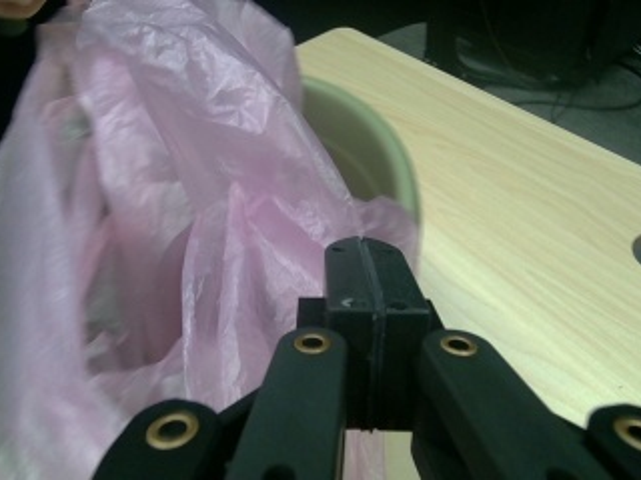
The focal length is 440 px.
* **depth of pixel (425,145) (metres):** 0.48
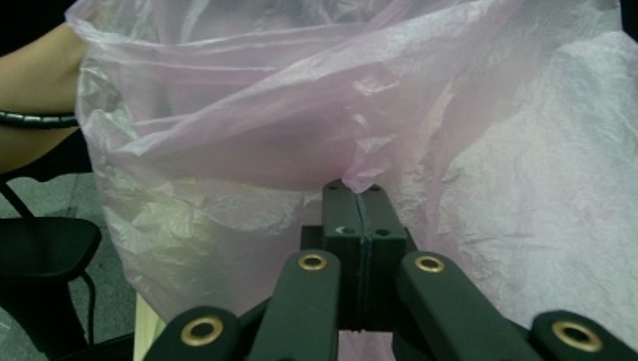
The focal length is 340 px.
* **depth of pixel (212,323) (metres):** 0.06
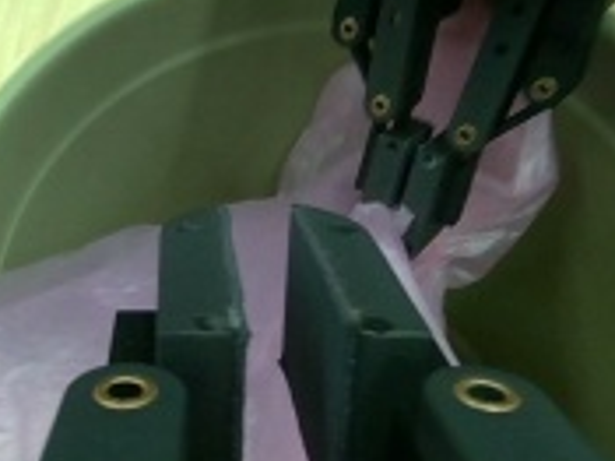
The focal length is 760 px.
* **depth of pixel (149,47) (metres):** 0.25
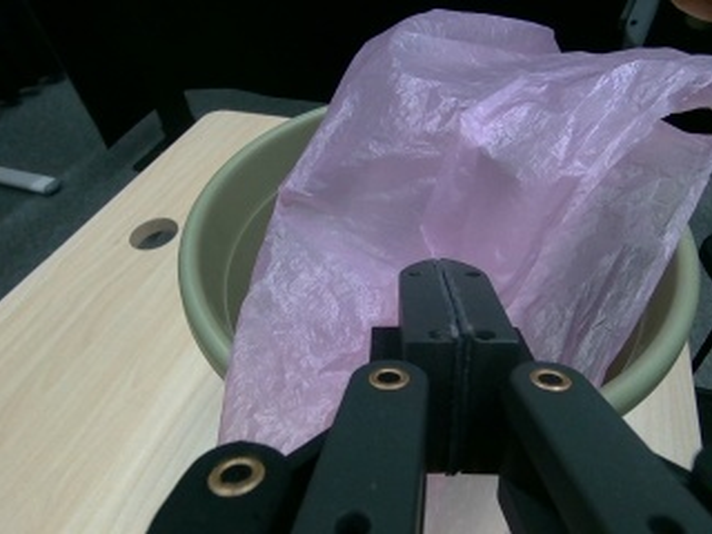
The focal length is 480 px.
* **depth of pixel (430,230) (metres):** 0.17
